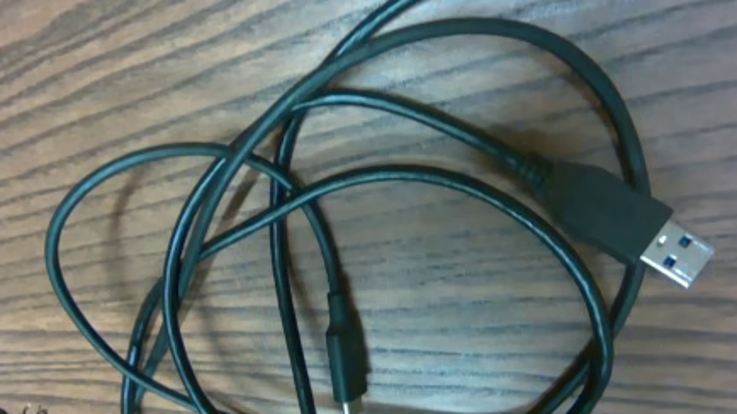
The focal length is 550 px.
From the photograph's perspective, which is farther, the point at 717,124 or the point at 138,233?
the point at 138,233

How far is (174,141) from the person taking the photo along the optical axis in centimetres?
17.3

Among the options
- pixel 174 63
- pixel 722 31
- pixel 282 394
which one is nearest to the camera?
pixel 722 31

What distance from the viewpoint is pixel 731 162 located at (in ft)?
0.481

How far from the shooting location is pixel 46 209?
189 millimetres

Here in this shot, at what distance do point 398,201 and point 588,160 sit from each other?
5.1 centimetres

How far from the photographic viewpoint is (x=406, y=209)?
0.164 meters

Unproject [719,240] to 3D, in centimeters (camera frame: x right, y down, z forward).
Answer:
(8.9, 0.9, 15.2)

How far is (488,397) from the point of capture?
174mm

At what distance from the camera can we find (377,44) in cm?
15.0

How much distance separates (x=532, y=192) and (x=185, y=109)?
0.106 metres

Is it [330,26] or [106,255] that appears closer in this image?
[330,26]

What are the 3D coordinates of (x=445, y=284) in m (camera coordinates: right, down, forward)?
(0.023, 0.023, 0.168)

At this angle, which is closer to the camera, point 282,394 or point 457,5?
point 457,5

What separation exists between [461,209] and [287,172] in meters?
0.052

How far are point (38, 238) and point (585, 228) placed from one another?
0.602ft

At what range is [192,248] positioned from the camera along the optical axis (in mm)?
172

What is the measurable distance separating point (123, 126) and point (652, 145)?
15.4 centimetres

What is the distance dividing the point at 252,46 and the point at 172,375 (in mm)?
122

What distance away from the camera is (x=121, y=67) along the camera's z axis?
0.170 metres

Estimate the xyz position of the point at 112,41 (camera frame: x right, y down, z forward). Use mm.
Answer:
(-81, -52, 168)

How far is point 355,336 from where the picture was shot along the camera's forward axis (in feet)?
0.575

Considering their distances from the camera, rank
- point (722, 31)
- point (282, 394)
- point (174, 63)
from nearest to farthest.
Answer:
point (722, 31), point (174, 63), point (282, 394)
